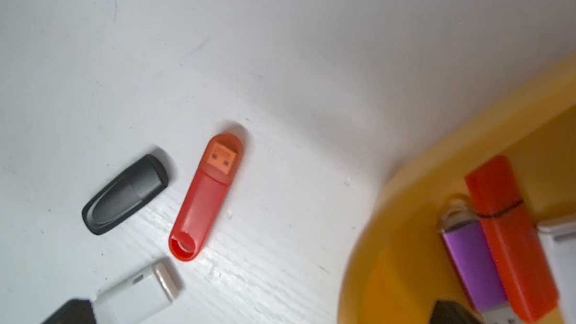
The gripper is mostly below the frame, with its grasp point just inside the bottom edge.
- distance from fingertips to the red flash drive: 7 cm.
